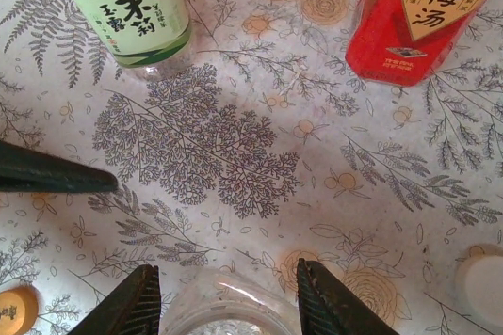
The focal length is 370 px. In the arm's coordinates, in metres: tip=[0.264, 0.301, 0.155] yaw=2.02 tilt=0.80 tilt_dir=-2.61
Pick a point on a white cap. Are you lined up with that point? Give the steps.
White cap: pixel (488, 287)
Where the gripper would land, going straight down: (247, 281)
Error right in the picture ≈ 0.140 m
Error up in the picture ≈ -0.006 m
Picture right, in the arm's axes = (cos(yaw), sin(yaw)) = (cos(2.02), sin(2.02)) = (-0.434, 0.901)
Picture up, in the arm's axes = (-sin(yaw), cos(yaw)) = (-0.901, -0.434)
Move = error right × picture right + error up × picture up = 0.140 × (-0.434, 0.901) + (-0.006) × (-0.901, -0.434) = (-0.055, 0.129) m
Target = tip + move = (0.264, 0.301) + (-0.055, 0.129) = (0.209, 0.430) m
Length of the move = √((-0.055)² + 0.129²) = 0.140 m
Lined up (within 0.02 m)? 0.140 ≥ 0.02, so no
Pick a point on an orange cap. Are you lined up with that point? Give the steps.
Orange cap: pixel (10, 311)
Where the gripper would land, going straight down: (247, 281)
Error right in the picture ≈ -0.151 m
Error up in the picture ≈ -0.017 m
Picture right, in the arm's axes = (cos(yaw), sin(yaw)) = (cos(2.02), sin(2.02)) = (-0.434, 0.901)
Picture up, in the arm's axes = (-sin(yaw), cos(yaw)) = (-0.901, -0.434)
Move = error right × picture right + error up × picture up = -0.151 × (-0.434, 0.901) + (-0.017) × (-0.901, -0.434) = (0.081, -0.129) m
Target = tip + move = (0.264, 0.301) + (0.081, -0.129) = (0.345, 0.172) m
Length of the move = √(0.081² + (-0.129)²) = 0.152 m
Lined up (within 0.02 m)? 0.152 ≥ 0.02, so no
